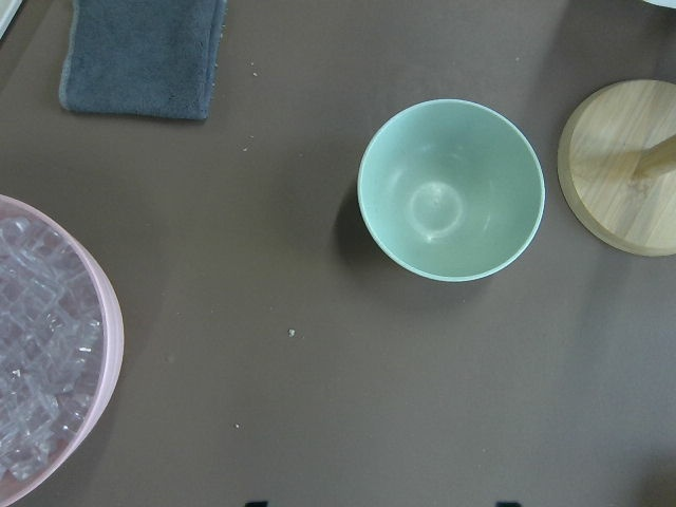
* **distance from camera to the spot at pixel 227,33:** 42.5 cm
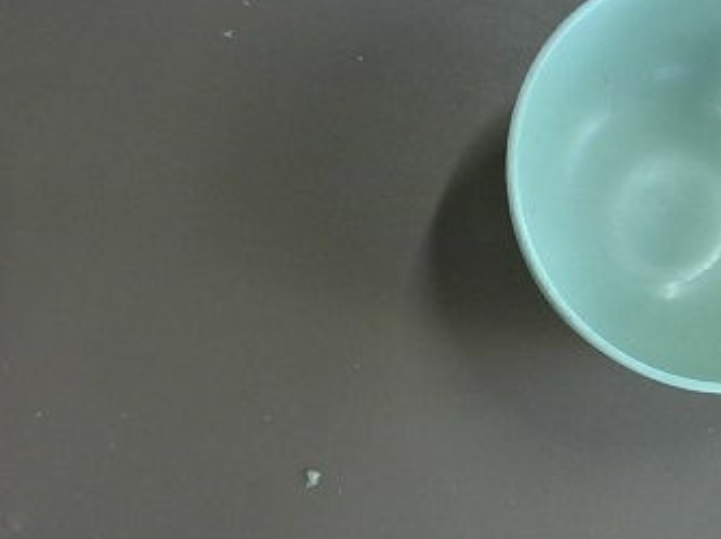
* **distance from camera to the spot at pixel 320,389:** 34.1 cm
